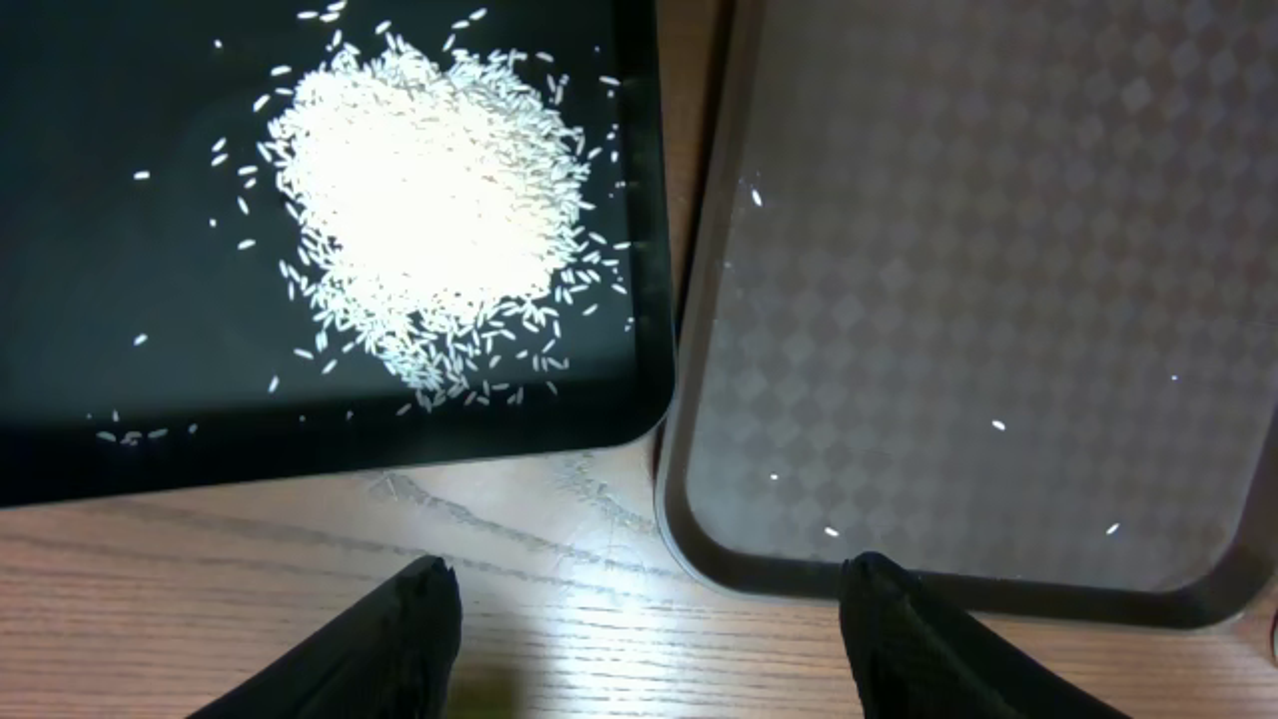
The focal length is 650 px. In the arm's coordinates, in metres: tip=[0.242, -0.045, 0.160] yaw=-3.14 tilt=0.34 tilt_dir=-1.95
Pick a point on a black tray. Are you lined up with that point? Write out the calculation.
Black tray: pixel (120, 260)
Spot straight below the gripper: (586, 385)
Error right in the picture ≈ -0.170 m
Error up in the picture ≈ 0.048 m
Picture right, in the arm's axes = (cos(yaw), sin(yaw)) = (cos(-3.14), sin(-3.14)) = (-1.000, -0.002)
Picture up, in the arm's axes = (-sin(yaw), cos(yaw)) = (0.002, -1.000)
Move = error right × picture right + error up × picture up = -0.170 × (-1.000, -0.002) + 0.048 × (0.002, -1.000) = (0.170, -0.048) m
Goal = tip + move = (0.242, -0.045) + (0.170, -0.048) = (0.412, -0.093) m
Length of the move = √(0.170² + (-0.048)²) = 0.177 m
Lined up (within 0.02 m)? 0.177 ≥ 0.02, so no
